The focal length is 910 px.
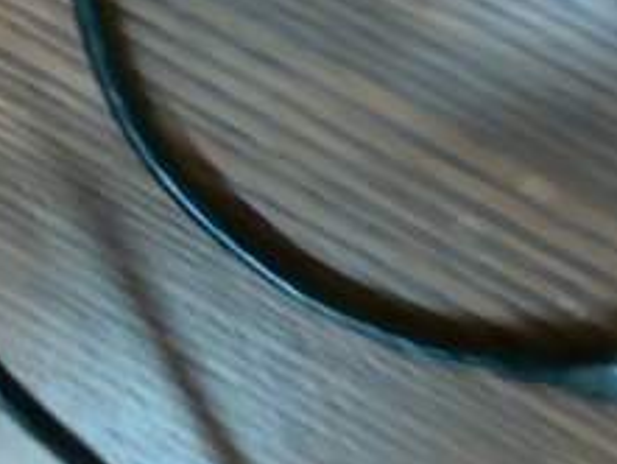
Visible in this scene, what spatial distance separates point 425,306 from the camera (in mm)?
148

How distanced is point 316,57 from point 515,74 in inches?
1.07

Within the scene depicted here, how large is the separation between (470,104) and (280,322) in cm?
4.4

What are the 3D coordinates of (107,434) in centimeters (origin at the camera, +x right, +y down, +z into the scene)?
(-3.6, 3.6, 15.9)

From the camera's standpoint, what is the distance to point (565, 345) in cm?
14.8

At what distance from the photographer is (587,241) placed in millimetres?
143

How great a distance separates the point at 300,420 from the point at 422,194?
0.141ft

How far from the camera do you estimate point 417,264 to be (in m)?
0.146

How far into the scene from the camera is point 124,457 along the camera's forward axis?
0.159 meters

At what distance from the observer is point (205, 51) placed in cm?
13.8

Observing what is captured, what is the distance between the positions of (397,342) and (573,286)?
0.026 meters

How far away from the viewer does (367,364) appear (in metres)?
0.151

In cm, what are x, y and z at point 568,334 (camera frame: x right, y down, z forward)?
(3.8, 1.6, 14.7)

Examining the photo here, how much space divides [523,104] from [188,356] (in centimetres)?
6.4

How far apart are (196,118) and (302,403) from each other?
0.051 m

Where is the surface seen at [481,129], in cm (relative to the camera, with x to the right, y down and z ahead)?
(2.4, -1.4, 13.9)

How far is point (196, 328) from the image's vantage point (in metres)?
0.151

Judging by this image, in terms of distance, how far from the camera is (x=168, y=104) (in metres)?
0.141
